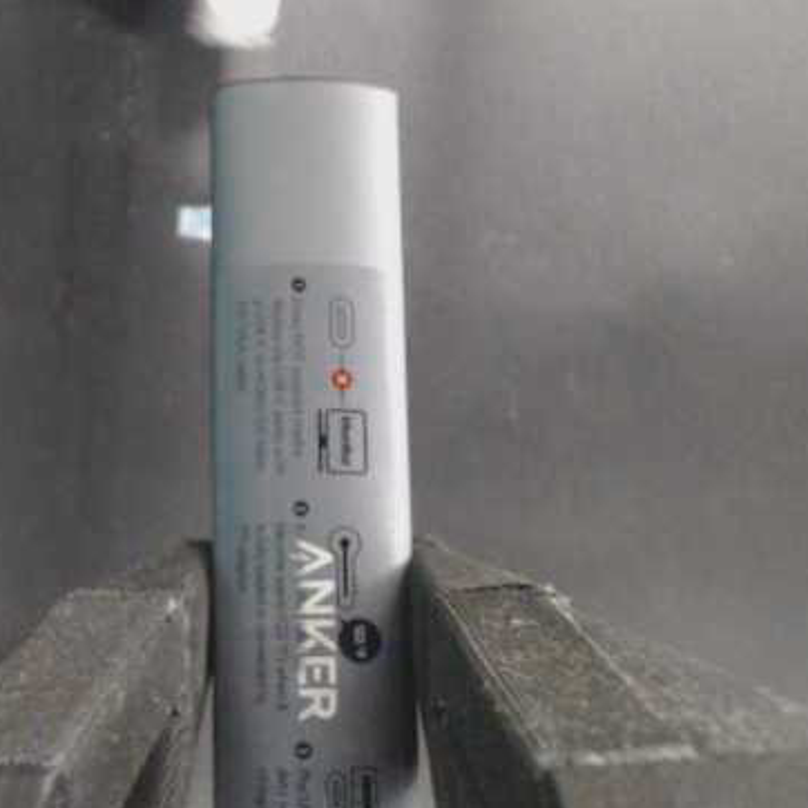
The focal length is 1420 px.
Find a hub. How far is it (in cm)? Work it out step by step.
Pixel: (309, 445)
Edge pixels: (215, 541), (411, 541)
Apparent size = 411 − 215 = 196 px
Actual size ≈ 2.2 cm
Distance from the camera = focal length × actual size / apparent size = 1420 × 2.2 / 196 = 15.9 cm
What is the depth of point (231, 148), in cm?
15.9
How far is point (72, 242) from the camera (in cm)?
24.5
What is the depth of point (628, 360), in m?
0.254
